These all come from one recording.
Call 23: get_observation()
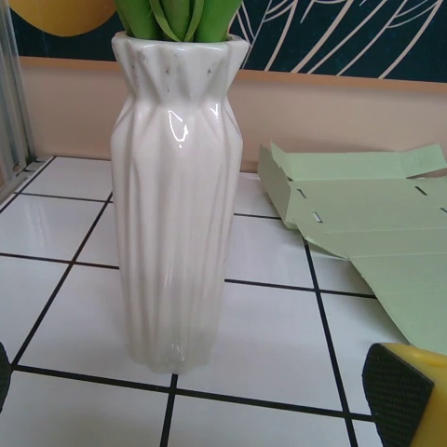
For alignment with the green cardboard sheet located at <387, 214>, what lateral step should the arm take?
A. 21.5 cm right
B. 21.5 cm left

A.

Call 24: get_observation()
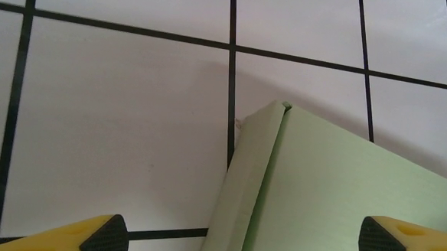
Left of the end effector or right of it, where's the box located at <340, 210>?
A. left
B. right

B.

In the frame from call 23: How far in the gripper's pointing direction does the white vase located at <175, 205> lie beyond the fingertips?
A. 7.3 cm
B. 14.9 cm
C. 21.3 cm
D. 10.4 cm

A.

